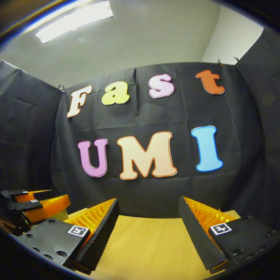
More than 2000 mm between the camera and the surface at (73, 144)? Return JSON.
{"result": false}
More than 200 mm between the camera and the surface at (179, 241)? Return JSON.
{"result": true}
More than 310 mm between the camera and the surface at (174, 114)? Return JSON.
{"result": true}
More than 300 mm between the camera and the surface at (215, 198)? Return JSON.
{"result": true}
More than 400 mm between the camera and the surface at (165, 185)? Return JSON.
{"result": true}
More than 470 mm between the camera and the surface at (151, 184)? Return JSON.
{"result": true}
